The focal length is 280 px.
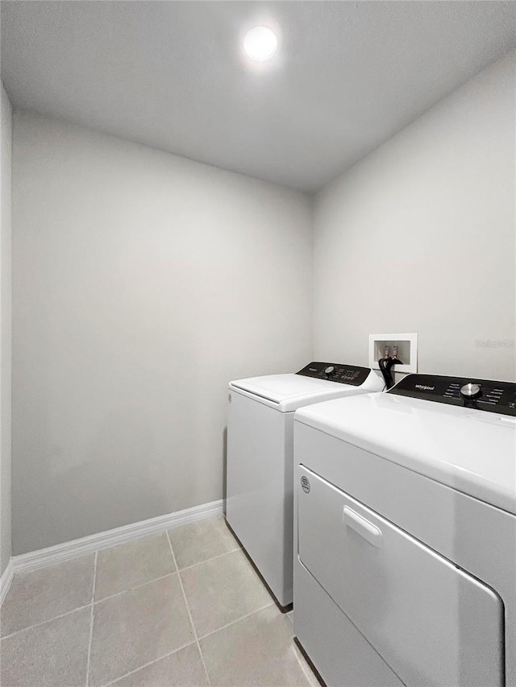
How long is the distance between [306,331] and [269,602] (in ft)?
5.12

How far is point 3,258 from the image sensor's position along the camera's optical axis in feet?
4.01

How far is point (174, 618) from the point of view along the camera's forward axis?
113cm

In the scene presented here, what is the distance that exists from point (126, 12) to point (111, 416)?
167 centimetres

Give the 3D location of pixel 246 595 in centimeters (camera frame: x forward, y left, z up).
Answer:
(123, 5, -110)

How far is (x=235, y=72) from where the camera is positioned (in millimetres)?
1166

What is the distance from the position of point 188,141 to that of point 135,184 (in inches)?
15.1

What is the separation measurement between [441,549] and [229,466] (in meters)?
1.24

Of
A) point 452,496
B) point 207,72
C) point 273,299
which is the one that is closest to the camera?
point 452,496

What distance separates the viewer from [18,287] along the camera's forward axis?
1339mm

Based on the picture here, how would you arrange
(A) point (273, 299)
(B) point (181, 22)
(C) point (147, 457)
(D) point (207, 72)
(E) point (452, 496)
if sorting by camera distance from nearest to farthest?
1. (E) point (452, 496)
2. (B) point (181, 22)
3. (D) point (207, 72)
4. (C) point (147, 457)
5. (A) point (273, 299)

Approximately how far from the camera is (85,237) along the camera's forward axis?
1470mm

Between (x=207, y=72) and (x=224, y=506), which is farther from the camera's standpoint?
(x=224, y=506)

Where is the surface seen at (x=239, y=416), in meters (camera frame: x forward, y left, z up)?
(1.49, 0.10, -0.39)

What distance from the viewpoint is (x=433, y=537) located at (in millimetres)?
556

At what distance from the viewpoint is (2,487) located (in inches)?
48.6

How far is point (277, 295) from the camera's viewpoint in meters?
2.02

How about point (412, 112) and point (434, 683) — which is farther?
point (412, 112)

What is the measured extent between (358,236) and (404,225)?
0.32 m

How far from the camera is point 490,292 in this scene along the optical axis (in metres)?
1.14

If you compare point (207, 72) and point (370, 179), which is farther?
point (370, 179)

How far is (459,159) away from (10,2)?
174 centimetres

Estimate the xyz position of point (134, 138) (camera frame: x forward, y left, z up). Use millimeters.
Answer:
(1561, 683, 1131)
